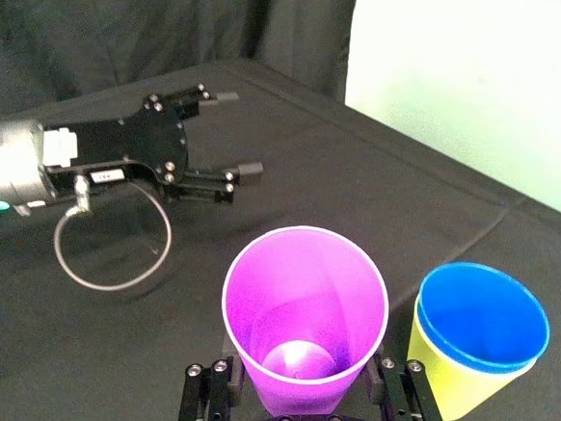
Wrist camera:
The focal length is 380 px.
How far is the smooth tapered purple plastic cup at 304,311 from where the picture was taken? 7.3 in
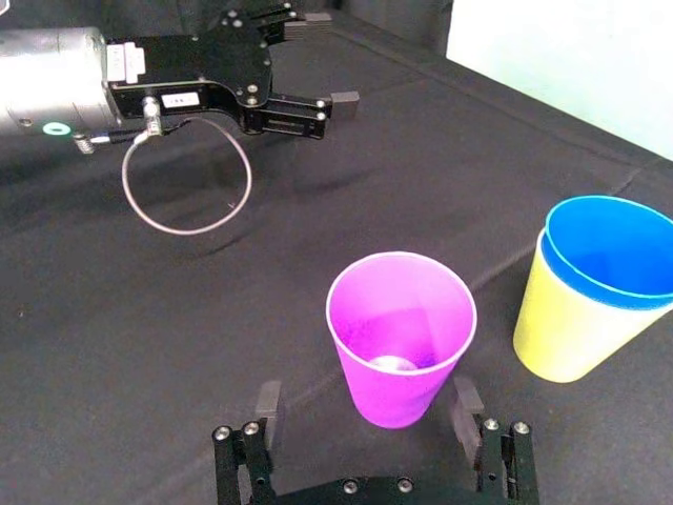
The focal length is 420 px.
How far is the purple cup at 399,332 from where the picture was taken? 9.2 in
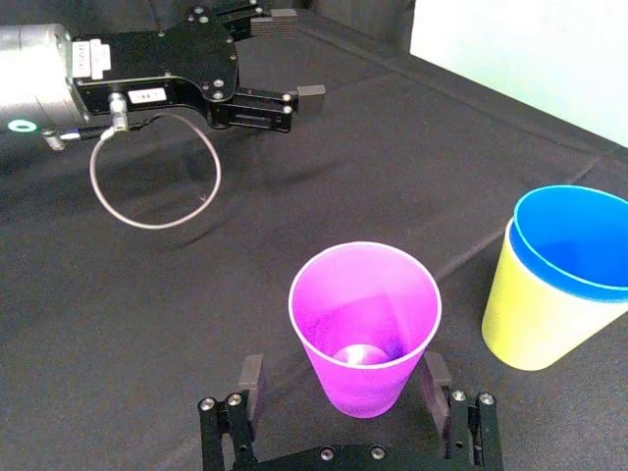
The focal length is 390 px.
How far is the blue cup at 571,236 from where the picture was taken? 8.0 in
